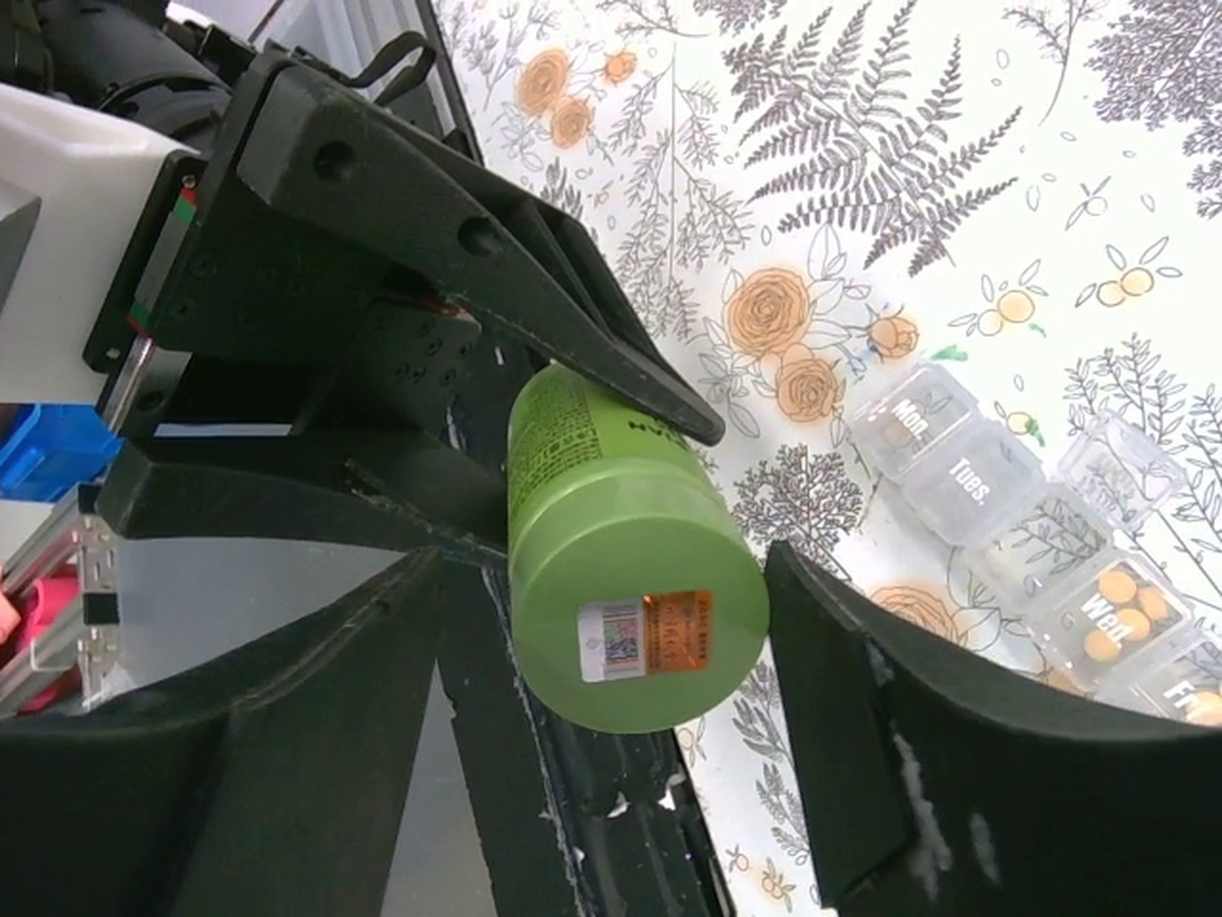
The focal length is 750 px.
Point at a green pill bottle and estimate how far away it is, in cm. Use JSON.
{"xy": [638, 593], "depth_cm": 13.7}
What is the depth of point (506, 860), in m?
0.369
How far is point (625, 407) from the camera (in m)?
0.182
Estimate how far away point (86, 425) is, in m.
0.677
